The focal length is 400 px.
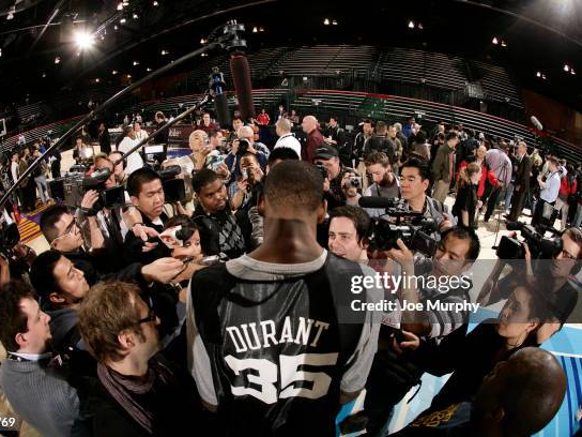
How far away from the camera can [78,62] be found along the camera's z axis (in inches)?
911

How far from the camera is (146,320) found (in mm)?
1634

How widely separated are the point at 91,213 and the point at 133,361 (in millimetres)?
1490

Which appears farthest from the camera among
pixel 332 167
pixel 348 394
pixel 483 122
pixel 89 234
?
pixel 483 122

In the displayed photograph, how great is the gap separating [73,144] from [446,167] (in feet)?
52.4

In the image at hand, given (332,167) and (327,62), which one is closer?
(332,167)

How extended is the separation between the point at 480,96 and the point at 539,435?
56.5 feet

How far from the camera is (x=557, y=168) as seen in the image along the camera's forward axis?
6582 millimetres

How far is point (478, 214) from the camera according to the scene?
6.95m

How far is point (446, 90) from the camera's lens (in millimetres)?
16654

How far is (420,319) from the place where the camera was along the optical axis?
203 centimetres

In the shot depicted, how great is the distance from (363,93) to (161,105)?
11411 millimetres

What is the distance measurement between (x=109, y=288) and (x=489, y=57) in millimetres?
21467

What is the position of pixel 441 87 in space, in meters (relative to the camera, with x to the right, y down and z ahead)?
(6.60, -5.76, 17.66)

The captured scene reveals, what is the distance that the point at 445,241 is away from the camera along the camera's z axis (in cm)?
248

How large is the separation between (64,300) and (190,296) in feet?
3.84

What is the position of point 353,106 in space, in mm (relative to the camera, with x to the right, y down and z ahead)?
(2646, -4738, 16915)

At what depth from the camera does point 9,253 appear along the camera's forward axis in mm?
3044

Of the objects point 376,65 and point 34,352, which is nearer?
point 34,352

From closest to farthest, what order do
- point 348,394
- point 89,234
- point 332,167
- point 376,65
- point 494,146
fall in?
point 348,394 < point 89,234 < point 332,167 < point 494,146 < point 376,65

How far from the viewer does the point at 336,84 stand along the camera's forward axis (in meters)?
18.3

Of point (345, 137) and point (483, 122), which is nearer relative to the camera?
point (345, 137)

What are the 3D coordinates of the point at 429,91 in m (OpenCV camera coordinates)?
(5.77, -5.29, 16.74)
